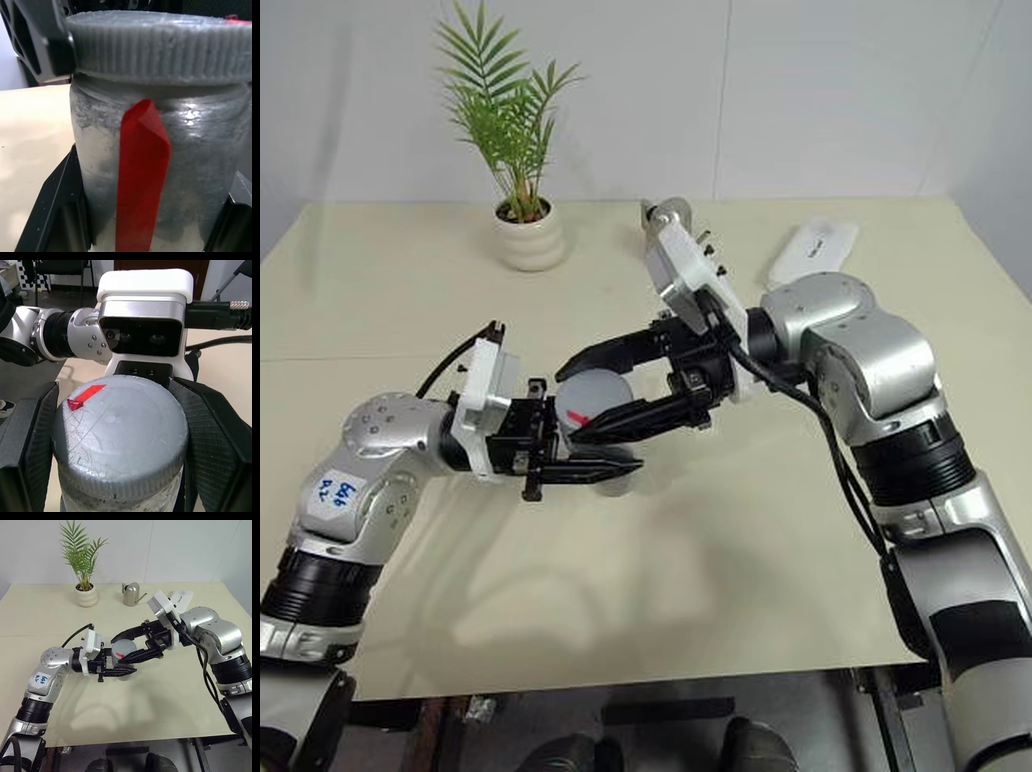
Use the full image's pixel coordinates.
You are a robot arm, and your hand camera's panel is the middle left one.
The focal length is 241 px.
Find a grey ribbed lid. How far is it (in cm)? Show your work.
Pixel: (118, 426)
Edges: (52, 434), (186, 441)
Size in the image = √((186 − 52)² + (441 − 434)²) = 134 px
Real size ≈ 4.2 cm
Depth = focal length × real size / size in the image = 241 × 4.2 / 134 = 7.6 cm
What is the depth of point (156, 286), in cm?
10.8
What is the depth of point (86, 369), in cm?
44.2
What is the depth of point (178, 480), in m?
0.076
